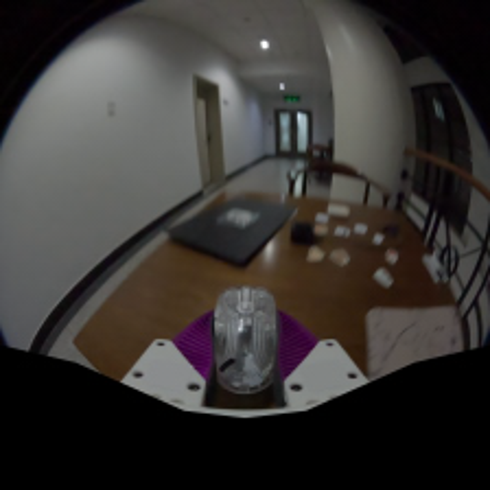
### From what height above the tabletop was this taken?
21.7cm

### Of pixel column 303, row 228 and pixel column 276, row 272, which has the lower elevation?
Pixel column 276, row 272

